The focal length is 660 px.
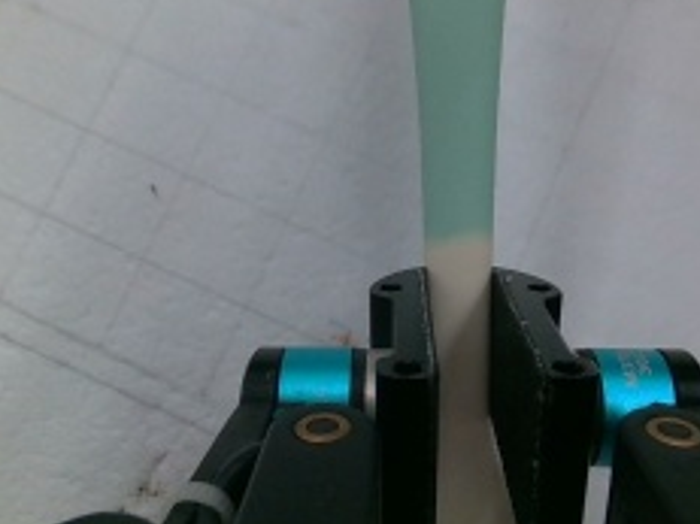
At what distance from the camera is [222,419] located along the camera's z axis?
0.133 meters

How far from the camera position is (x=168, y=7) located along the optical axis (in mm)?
148

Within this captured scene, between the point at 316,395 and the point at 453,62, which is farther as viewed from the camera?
the point at 453,62

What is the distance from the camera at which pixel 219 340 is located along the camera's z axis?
13.6cm

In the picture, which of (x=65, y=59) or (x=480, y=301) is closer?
(x=480, y=301)

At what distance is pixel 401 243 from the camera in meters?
0.136

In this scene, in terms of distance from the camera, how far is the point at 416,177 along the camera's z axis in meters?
0.138

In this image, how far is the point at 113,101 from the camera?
0.476ft

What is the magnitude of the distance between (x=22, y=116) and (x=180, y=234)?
0.043 meters

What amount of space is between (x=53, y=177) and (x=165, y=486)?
68 millimetres

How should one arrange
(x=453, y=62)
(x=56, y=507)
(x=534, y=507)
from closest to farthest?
(x=534, y=507)
(x=453, y=62)
(x=56, y=507)

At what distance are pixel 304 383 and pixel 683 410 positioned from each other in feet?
0.143

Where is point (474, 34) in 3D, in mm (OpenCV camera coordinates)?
(19, -34, 100)

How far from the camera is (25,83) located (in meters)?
0.147

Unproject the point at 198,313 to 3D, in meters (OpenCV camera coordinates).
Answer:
(-0.031, 0.011, 0.137)

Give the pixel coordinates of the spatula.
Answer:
[459, 98]

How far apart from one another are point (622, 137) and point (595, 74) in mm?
15

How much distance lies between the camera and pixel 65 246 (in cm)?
14.1
